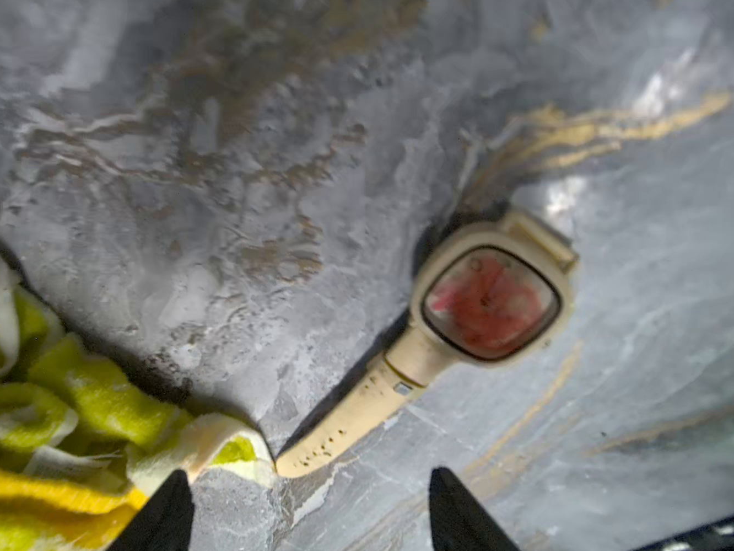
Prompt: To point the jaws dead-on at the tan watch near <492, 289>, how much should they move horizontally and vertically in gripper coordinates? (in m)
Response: Shift 0.04 m to the right and 0.04 m up.

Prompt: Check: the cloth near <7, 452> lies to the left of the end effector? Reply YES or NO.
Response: YES

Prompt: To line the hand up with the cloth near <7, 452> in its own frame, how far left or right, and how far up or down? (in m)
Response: To line the gripper up with the cloth near <7, 452> in its own frame, it should move 0.11 m to the left and 0.03 m down.

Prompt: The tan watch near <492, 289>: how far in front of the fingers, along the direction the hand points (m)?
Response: Roughly 0.02 m ahead of the tips.

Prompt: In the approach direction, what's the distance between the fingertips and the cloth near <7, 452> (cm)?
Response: Approximately 3 cm.

